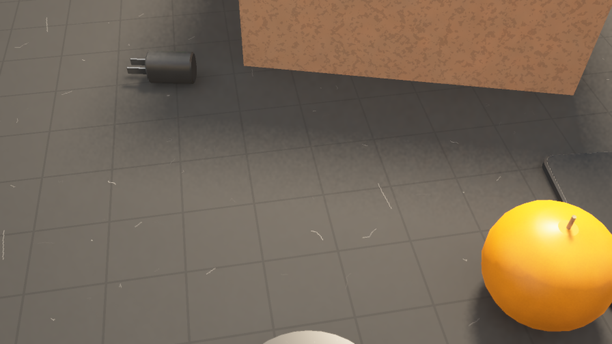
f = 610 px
What's the range from the camera to the plug located at column 167, row 67? Reply in plain English. Answer: The z-distance from the camera to the plug located at column 167, row 67 is 530 mm.
The plug located at column 167, row 67 from pixel column 485, row 59, distance? Reply in plain English. Answer: As the crow flies, the plug located at column 167, row 67 to pixel column 485, row 59 is 277 mm.
Is pixel column 515, row 324 more distant from the camera than 800 mm? Answer: no
